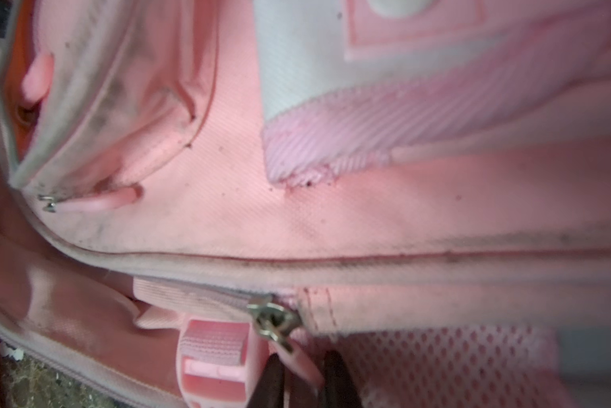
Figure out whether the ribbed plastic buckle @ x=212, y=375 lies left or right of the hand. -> left
